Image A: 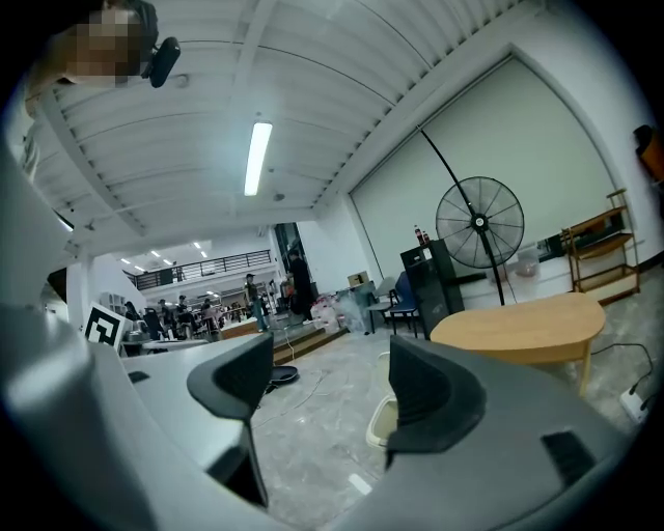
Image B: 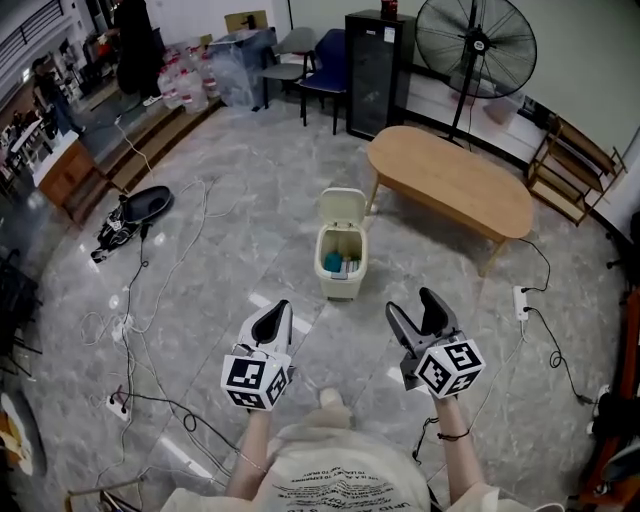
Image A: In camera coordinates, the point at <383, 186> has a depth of 2.4 metres.
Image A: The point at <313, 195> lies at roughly 3.3 metres from the camera.
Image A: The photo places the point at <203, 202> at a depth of 2.2 metres.
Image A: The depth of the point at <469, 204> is 1.1 metres.
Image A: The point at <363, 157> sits 2.2 metres from the camera.
